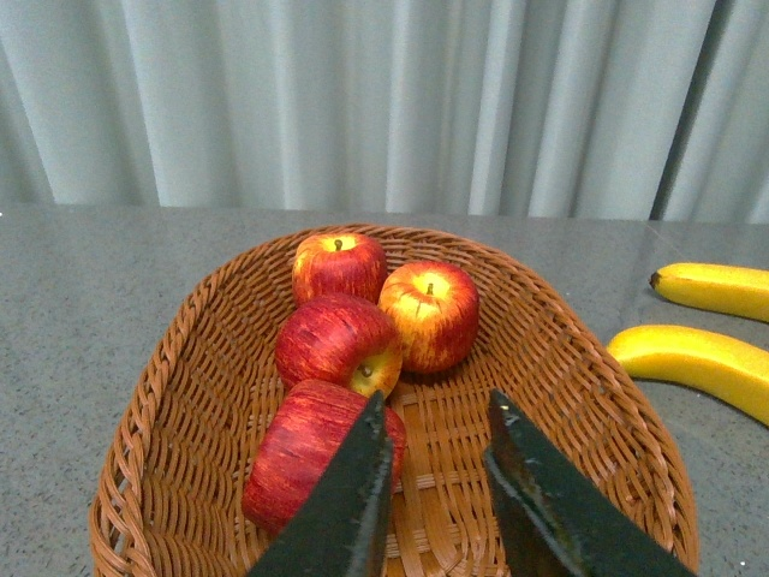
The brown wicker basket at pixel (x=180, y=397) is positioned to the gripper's left.
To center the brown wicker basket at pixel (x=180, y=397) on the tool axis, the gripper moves 11 centimeters to the left and 10 centimeters down.
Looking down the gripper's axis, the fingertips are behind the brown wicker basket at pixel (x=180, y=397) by 11 centimeters.
